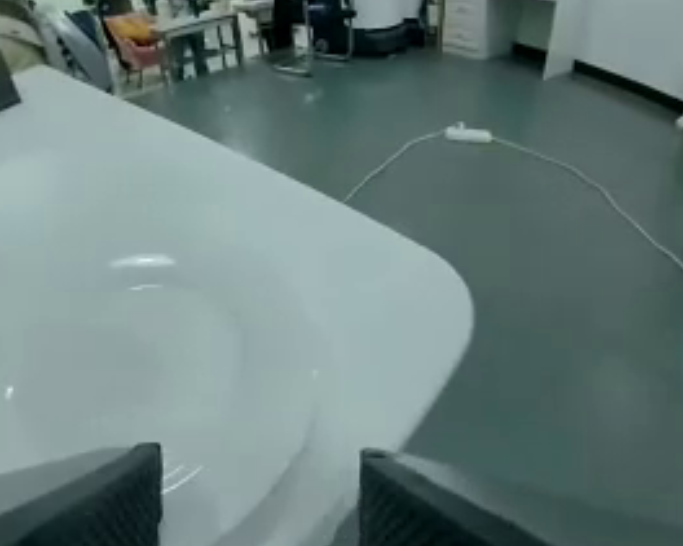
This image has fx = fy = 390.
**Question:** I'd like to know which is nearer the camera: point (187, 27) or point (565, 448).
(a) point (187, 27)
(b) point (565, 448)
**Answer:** (b)

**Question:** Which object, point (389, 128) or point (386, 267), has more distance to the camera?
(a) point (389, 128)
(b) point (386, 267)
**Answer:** (a)

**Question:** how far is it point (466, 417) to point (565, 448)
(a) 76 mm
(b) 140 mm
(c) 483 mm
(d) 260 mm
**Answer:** (d)

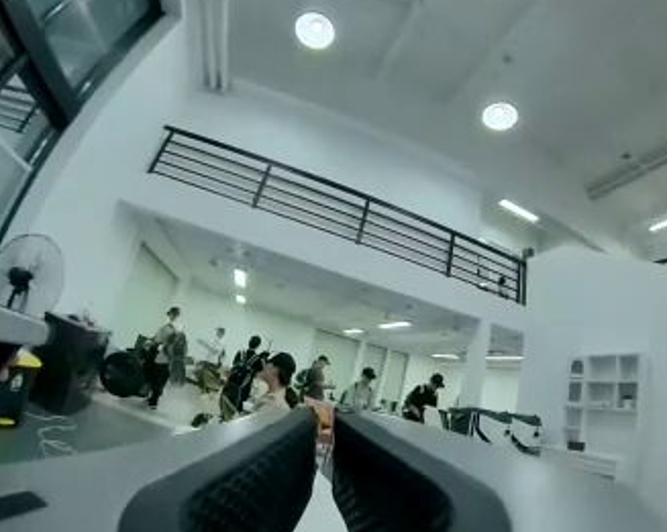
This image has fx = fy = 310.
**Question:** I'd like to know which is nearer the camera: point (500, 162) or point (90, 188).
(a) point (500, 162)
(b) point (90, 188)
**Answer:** (b)

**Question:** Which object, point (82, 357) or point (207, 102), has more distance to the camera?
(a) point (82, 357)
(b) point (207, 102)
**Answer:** (b)

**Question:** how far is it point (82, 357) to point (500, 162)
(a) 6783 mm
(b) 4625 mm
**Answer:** (a)

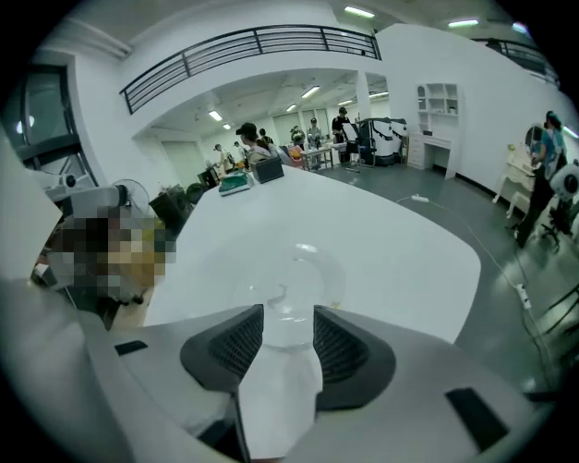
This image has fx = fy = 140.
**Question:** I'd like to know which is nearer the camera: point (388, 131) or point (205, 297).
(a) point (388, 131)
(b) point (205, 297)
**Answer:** (b)

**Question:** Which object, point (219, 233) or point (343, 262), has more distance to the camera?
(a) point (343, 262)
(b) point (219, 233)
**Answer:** (b)

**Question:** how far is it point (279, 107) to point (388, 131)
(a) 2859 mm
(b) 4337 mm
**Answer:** (b)

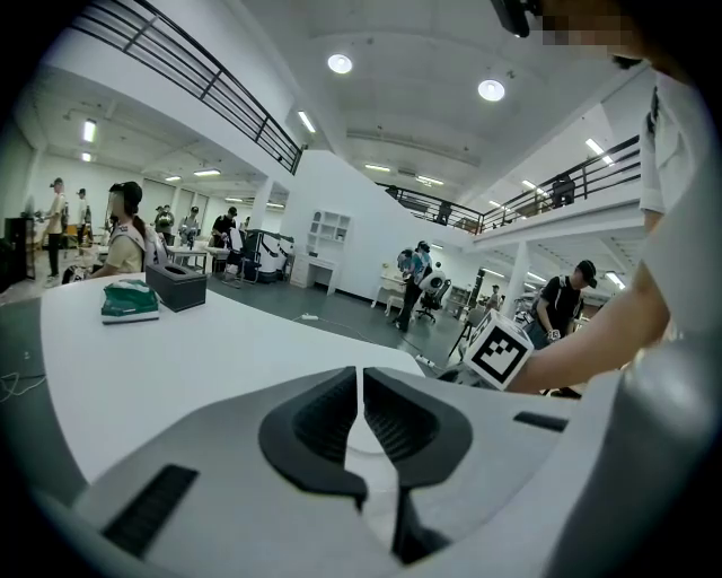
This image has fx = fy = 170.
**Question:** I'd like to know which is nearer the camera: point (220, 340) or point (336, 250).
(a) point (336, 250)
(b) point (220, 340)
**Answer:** (b)

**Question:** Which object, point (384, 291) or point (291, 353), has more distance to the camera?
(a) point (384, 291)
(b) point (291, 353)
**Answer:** (a)

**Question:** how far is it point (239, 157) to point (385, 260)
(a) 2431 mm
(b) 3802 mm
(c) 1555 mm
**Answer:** (b)

